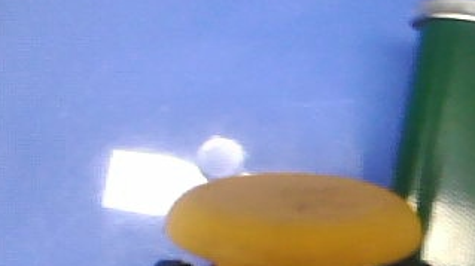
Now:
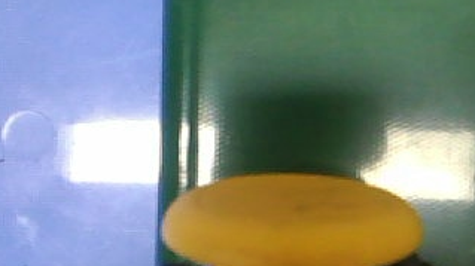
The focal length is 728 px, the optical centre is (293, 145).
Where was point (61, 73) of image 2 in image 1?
[258, 108]
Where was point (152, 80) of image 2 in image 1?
[340, 127]
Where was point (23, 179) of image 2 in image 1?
hidden
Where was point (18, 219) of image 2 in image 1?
hidden
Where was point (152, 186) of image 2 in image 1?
hidden
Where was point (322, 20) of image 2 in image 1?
out of view
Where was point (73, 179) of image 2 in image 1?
hidden
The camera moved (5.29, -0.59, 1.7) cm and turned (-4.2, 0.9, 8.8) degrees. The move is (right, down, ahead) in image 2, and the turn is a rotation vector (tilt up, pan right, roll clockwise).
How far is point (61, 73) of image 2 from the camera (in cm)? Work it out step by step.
Same point in image 1: (258, 108)
Lens distortion: small
Corrected for the turn = (258, 108) rotated by (4.2, -0.9, -8.8) degrees = (237, 61)
Shift in x = 237 - 61 = 176 px
Pixels from centre = 237 - 293 = -56 px
Depth = (focal length * move right - pixels from centre * move ahead) / shift = (728 * 5.29 - (-56) * 1.7) / 176 = (3851.12 - (-95.2)) / 176 = 3946.32 / 176 = 22.4 cm
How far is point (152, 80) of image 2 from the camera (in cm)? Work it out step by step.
Same point in image 1: (340, 127)
Lens distortion: small
Corrected for the turn = (340, 127) rotated by (4.2, -0.9, -8.8) degrees = (321, 68)
Shift in x = 321 - 152 = 169 px
Pixels from centre = 321 - 293 = 28 px
Depth = (focal length * move right - pixels from centre * move ahead) / shift = (728 * 5.29 - 28 * 1.7) / 169 = (3851.12 - 47.6) / 169 = 3803.52 / 169 = 22.5 cm
